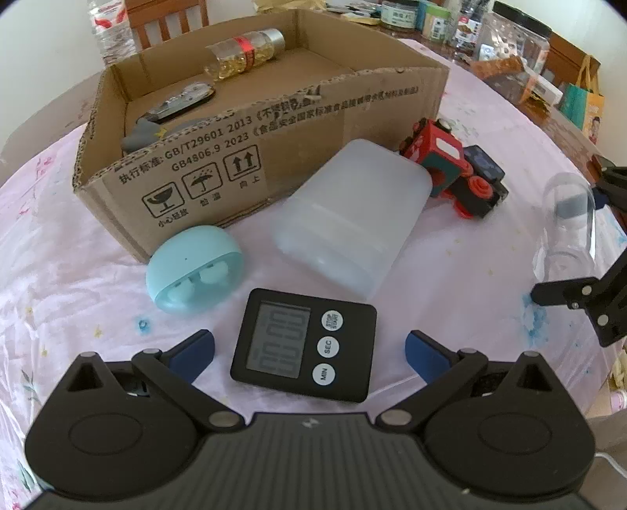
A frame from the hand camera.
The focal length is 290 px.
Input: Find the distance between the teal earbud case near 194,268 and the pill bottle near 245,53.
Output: 24.1 centimetres.
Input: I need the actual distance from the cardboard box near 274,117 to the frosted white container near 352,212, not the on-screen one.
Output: 6.3 centimetres.
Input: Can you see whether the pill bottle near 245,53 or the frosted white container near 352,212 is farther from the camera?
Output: The pill bottle.
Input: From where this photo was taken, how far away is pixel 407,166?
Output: 15.5 centimetres.
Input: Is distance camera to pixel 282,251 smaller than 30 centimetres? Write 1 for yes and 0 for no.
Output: 1
